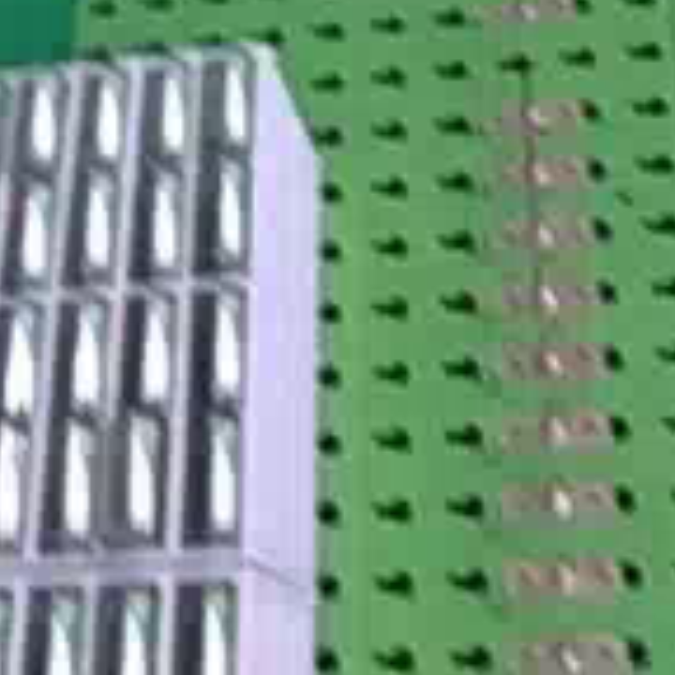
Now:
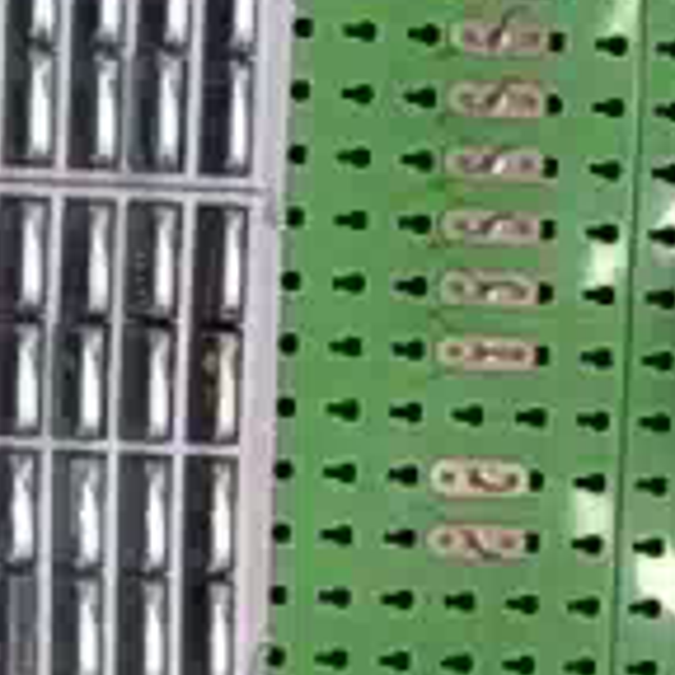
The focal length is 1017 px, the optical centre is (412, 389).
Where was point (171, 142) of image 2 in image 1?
[146, 514]
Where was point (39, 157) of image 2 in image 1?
[6, 543]
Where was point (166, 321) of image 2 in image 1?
out of view
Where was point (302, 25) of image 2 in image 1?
[330, 375]
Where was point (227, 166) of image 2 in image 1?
[209, 534]
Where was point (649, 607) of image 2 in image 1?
out of view
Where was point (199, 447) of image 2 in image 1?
out of view
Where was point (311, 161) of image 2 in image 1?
[345, 520]
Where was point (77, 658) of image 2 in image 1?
out of view
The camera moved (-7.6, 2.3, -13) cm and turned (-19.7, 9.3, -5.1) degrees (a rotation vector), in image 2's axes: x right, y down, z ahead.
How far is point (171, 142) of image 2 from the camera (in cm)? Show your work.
Same point in image 1: (146, 514)
Lens distortion: small
With the camera's turn undone = (146, 514) rotated by (19.7, -9.3, 5.1) degrees = (-44, 122)
Parallax in x = -44 − 171 = -215 px
Pixels from centre = -44 − 412 = -456 px
Depth = (focal length × move right − pixels from centre × move ahead) ÷ parallax = (1017 × (-7.6) − (-456) × (-13)) ÷ (-215) = (-7729.2 − 5928) ÷ (-215) = -13657.2 ÷ (-215) = 63.5 cm
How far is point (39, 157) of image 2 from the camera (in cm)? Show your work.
Same point in image 1: (6, 543)
Lens distortion: small
With the camera's turn undone = (6, 543) rotated by (19.7, -9.3, 5.1) degrees = (-206, 138)
Parallax in x = -206 − 39 = -245 px
Pixels from centre = -206 − 412 = -618 px
Depth = (focal length × move right − pixels from centre × move ahead) ÷ parallax = (1017 × (-7.6) − (-618) × (-13)) ÷ (-245) = (-7729.2 − 8034) ÷ (-245) = -15763.2 ÷ (-245) = 64.3 cm
